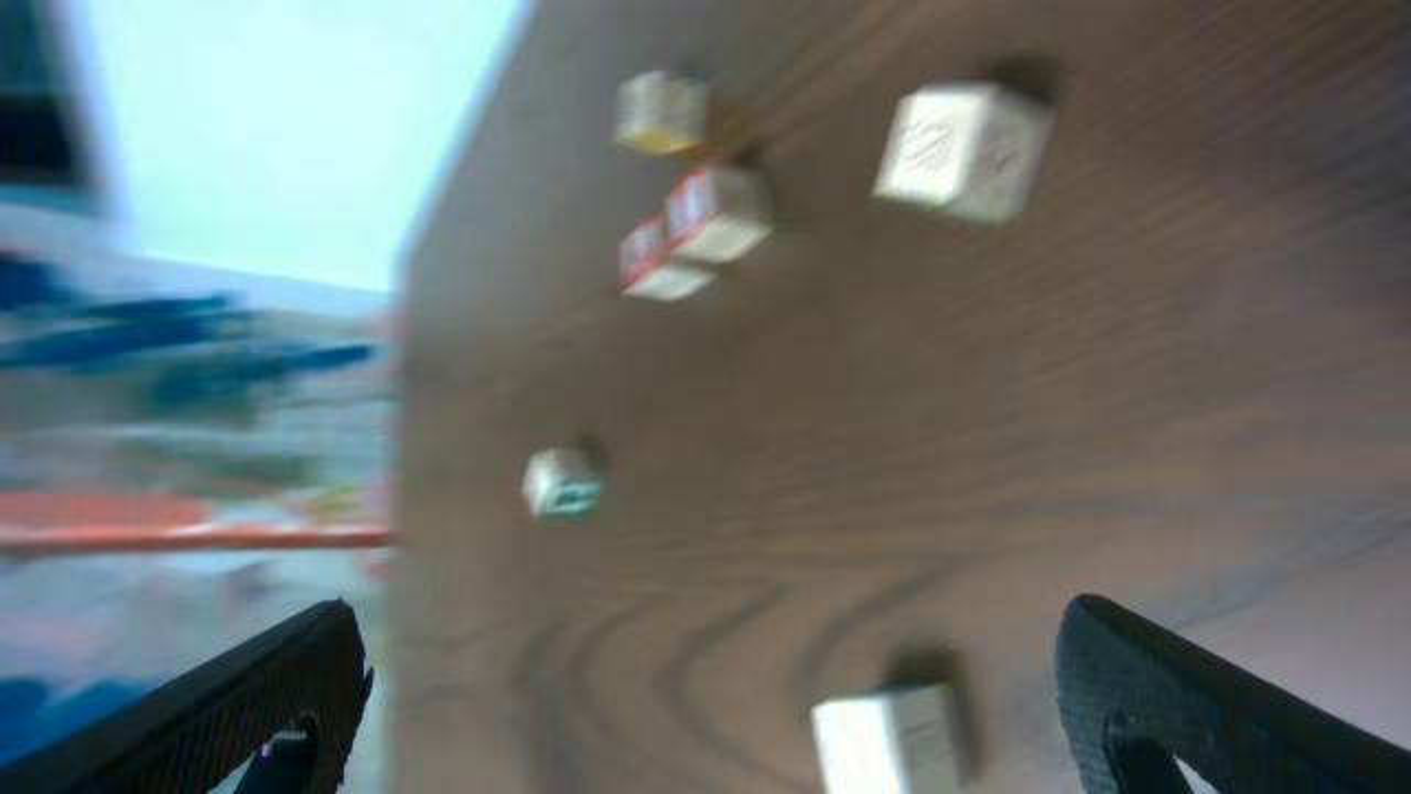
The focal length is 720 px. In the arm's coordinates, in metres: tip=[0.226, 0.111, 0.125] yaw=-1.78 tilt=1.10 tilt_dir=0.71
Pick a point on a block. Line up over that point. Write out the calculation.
Block: pixel (966, 142)
Spot straight below the gripper: (1182, 588)
Error right in the picture ≈ -0.032 m
Error up in the picture ≈ 0.116 m
Picture right, in the arm's axes = (cos(yaw), sin(yaw)) = (cos(-1.78), sin(-1.78)) = (-0.208, -0.978)
Picture up, in the arm's axes = (-sin(yaw), cos(yaw)) = (0.978, -0.208)
Move = error right × picture right + error up × picture up = -0.032 × (-0.208, -0.978) + 0.116 × (0.978, -0.208) = (0.120, 0.007) m
Goal = tip + move = (0.226, 0.111) + (0.120, 0.007) = (0.346, 0.118) m
Length of the move = √(0.120² + 0.007²) = 0.120 m
Already lined up (within 0.02 m)? 0.120 ≥ 0.02, so no
